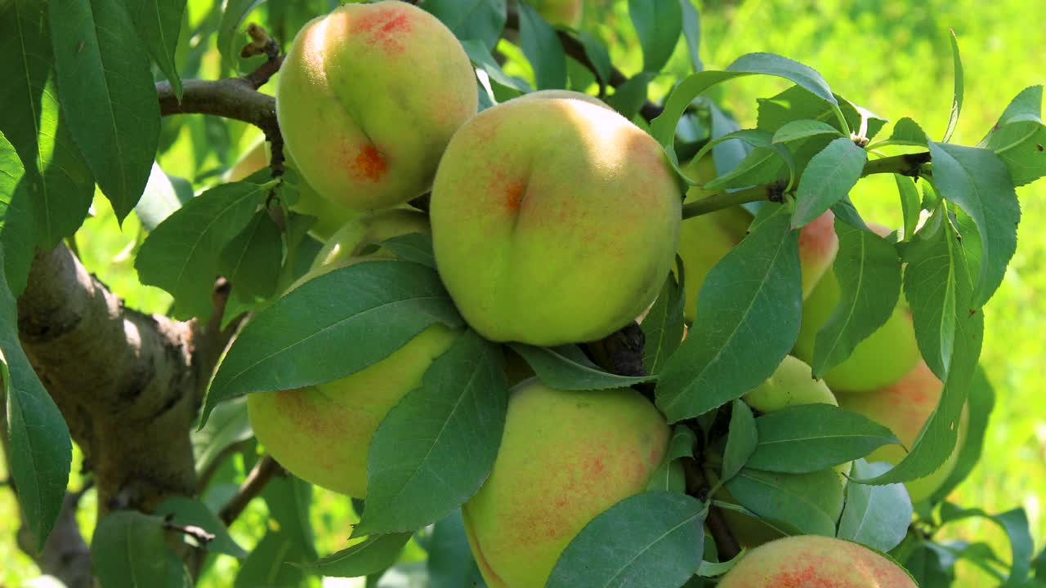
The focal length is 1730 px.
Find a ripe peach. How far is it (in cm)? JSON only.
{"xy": [553, 220], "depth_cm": 45.6}
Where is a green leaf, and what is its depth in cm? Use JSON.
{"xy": [949, 397], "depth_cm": 45.8}
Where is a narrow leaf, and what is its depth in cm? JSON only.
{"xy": [331, 327], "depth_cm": 46.4}
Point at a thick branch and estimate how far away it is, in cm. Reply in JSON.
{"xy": [116, 380], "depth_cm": 64.5}
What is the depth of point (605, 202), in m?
0.455
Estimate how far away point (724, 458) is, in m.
0.467
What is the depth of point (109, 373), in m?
0.637
